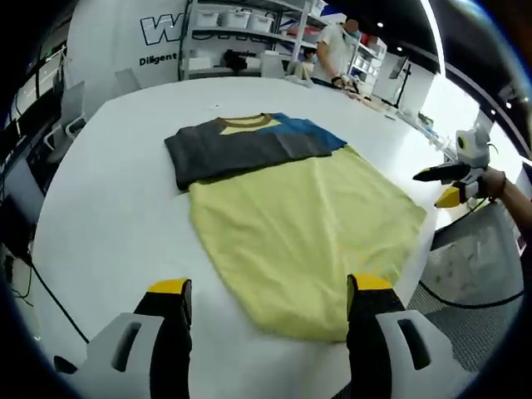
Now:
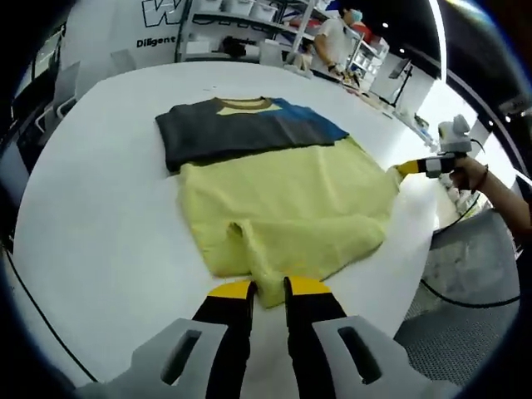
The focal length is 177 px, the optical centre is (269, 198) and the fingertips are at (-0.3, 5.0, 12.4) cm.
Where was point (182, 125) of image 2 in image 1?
[188, 147]
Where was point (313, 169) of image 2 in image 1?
[312, 180]
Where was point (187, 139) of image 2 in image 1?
[194, 160]
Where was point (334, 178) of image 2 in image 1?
[332, 187]
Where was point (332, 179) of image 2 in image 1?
[330, 189]
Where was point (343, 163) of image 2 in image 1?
[341, 172]
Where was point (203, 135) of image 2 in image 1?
[208, 155]
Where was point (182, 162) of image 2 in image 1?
[190, 182]
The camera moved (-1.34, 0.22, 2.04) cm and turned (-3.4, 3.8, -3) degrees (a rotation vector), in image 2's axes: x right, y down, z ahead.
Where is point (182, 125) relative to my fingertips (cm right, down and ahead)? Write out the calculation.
Match in image 1: (188, 147)
Lens distortion: too large to triangulate
Estimated depth ~ 21.9 cm
Right of the camera ~ -12.7 cm
Down from the camera ~ -10.7 cm
From the fingertips = (right, down, depth) - fingertips = (-12.7, -10.7, 21.9) - (-0.3, 5.0, 12.4) = (-12.4, -15.7, 9.5) cm
Between the fingers? no
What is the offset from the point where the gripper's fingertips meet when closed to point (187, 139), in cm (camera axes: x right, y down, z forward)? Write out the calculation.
Match in image 1: (194, 160)
Lens distortion: too large to triangulate
Estimated depth ~ 19.8 cm
Right of the camera ~ -10.5 cm
Down from the camera ~ -7.6 cm
From the fingertips = (right, down, depth) - fingertips = (-10.5, -7.6, 19.8) - (-0.3, 5.0, 12.4) = (-10.2, -12.6, 7.4) cm
Between the fingers? no
